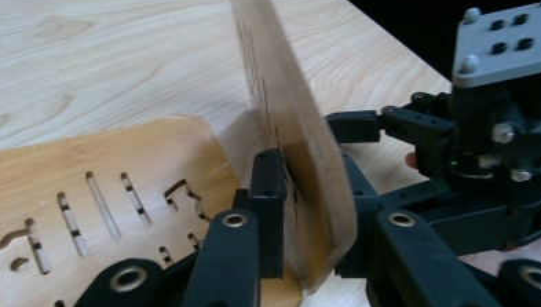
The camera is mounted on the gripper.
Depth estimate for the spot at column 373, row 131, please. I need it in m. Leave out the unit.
0.206
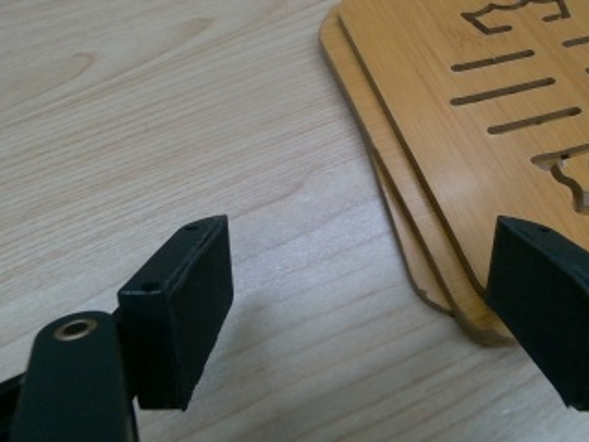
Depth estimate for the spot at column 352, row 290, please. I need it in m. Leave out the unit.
0.115
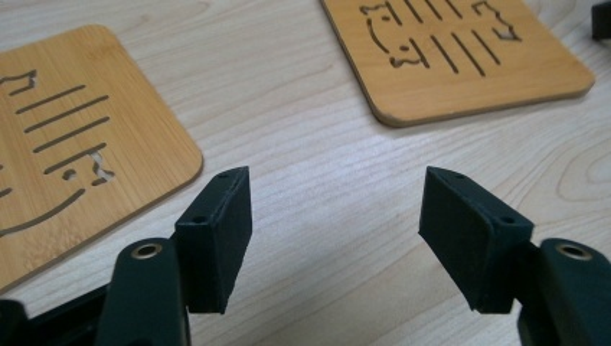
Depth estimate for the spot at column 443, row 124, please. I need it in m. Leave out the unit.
0.172
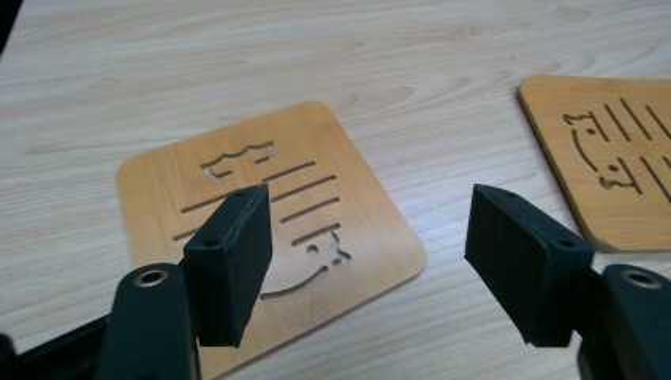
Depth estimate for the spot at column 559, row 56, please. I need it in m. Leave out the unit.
0.284
